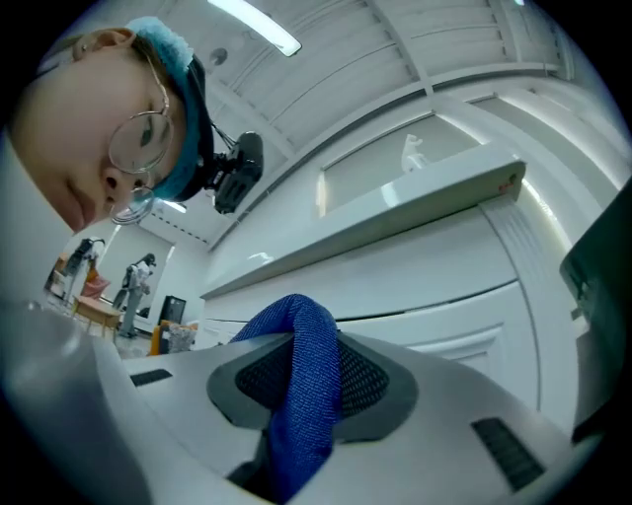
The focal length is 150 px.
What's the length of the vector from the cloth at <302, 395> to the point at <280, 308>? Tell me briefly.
5.8cm
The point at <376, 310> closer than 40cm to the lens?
Yes.
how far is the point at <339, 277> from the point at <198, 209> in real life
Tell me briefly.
approx 369.8cm
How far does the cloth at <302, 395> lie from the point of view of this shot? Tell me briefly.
The cloth at <302, 395> sits about 6.5cm away.
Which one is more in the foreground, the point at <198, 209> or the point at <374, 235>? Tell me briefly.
The point at <374, 235> sits closer.
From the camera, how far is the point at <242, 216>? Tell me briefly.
Somewhere near 289.3cm.
